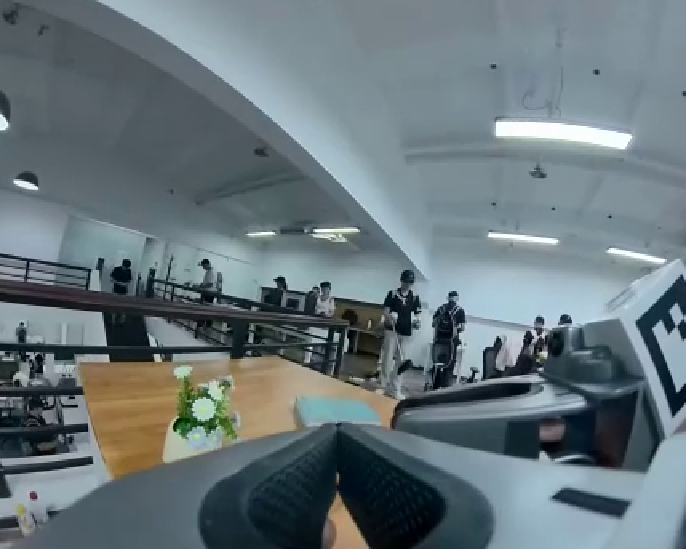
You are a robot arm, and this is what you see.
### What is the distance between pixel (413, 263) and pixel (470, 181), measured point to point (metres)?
about 1.62 m

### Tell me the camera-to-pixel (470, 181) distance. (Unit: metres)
about 3.56 m

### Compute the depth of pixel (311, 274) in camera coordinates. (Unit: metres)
about 6.16 m

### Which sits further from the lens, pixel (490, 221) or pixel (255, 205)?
pixel (255, 205)

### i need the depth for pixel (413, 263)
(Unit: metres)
about 3.97 m

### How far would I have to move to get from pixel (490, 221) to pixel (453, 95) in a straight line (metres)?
about 2.89 m

